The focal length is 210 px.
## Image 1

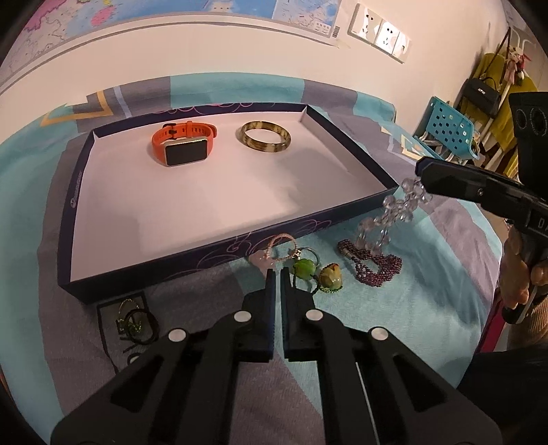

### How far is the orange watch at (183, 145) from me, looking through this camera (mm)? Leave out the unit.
168

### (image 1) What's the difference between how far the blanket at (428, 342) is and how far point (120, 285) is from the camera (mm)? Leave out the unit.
31

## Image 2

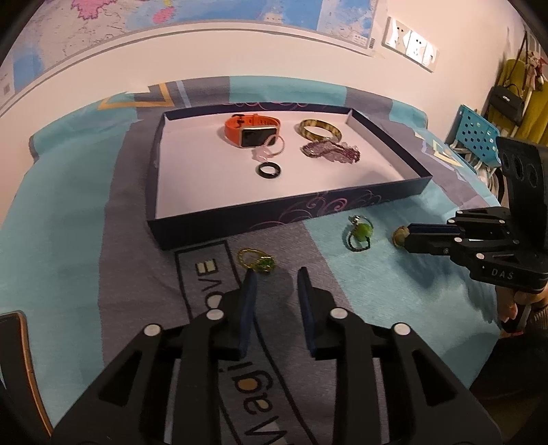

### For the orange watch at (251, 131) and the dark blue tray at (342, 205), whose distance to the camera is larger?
orange watch

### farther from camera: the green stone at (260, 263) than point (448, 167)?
no

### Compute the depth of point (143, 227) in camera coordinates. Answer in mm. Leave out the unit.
141

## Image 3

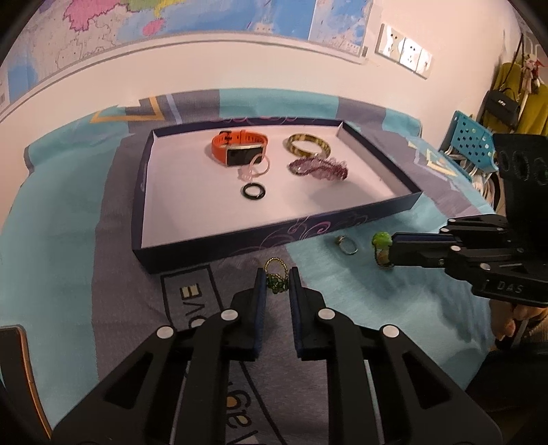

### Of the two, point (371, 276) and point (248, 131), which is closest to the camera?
point (371, 276)

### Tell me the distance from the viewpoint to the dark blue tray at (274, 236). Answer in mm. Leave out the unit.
155

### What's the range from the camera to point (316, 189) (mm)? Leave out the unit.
224

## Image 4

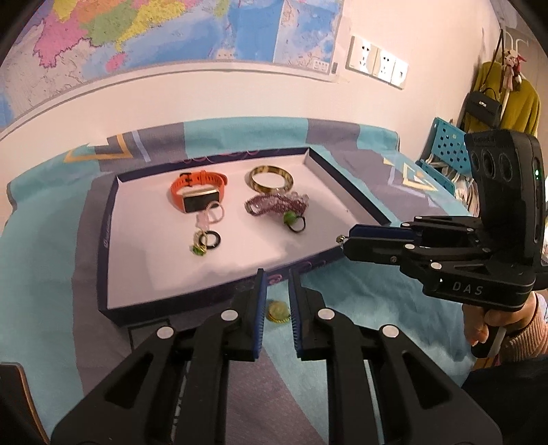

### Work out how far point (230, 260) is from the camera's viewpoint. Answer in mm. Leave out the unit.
191

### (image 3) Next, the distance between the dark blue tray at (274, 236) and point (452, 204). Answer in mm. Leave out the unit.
333

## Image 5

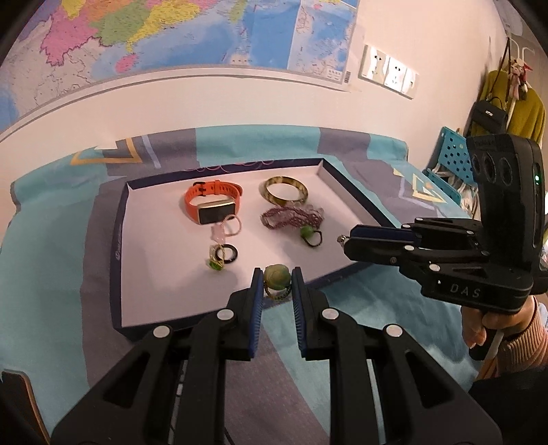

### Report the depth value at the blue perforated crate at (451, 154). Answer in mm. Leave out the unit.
629

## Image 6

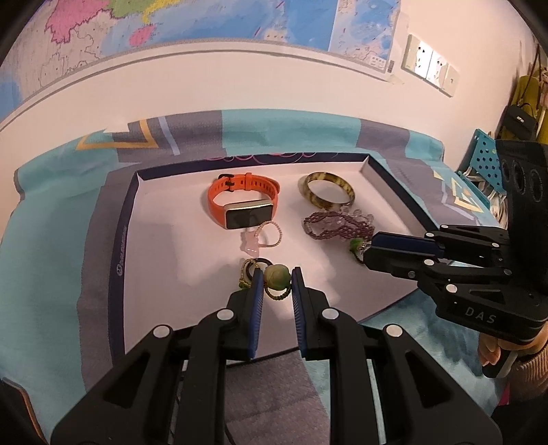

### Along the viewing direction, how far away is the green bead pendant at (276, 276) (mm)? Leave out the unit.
124

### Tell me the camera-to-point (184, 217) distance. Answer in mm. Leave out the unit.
184

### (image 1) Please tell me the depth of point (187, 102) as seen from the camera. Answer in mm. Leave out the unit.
280

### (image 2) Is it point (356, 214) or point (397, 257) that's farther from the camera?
point (356, 214)

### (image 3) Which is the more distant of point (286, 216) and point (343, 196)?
point (343, 196)

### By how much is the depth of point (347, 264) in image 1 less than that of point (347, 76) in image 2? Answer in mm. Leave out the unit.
210

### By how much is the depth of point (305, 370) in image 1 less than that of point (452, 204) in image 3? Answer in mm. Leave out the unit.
167

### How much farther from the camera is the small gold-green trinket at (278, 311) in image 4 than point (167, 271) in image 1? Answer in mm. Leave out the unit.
50

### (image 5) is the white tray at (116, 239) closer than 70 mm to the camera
no

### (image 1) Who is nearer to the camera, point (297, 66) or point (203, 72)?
point (203, 72)

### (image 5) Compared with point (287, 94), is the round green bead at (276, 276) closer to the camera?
yes

